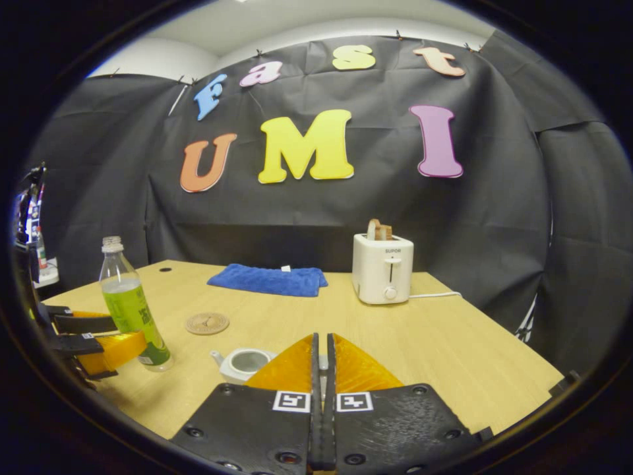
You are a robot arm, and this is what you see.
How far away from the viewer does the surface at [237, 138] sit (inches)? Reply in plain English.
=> That's 34.4 in.
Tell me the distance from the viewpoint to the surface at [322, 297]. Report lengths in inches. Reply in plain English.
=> It's roughly 21.1 in from the lens.
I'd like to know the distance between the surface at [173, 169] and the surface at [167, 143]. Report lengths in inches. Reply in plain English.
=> Roughly 11.8 in.
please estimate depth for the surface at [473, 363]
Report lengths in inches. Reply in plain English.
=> I'd estimate 7.8 in.
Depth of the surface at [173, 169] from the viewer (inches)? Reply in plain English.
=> Depth: 40.2 in.
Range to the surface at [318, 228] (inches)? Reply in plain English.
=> Roughly 30.5 in.
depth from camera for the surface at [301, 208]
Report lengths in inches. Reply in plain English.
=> 30.9 in.
